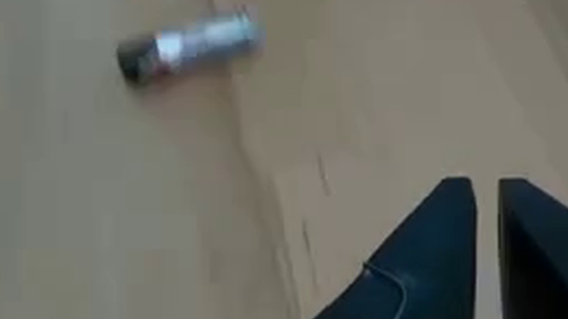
Next, the distance between the spot at column 503, row 27 and the spot at column 514, row 105.
1. 31 centimetres
2. 4 centimetres
3. 15 centimetres
4. 7 centimetres
2. 4 centimetres
Say whether the spot at column 398, row 143 is located less than 50 centimetres from the camera that shot this.
1. No
2. Yes
2. Yes
Is the spot at column 22, row 306 more distant from the camera than 50 centimetres?
1. No
2. Yes
1. No
Please report the distance between the lens and the spot at column 446, row 239.
1. 8 centimetres
2. 4 centimetres
1. 8 centimetres
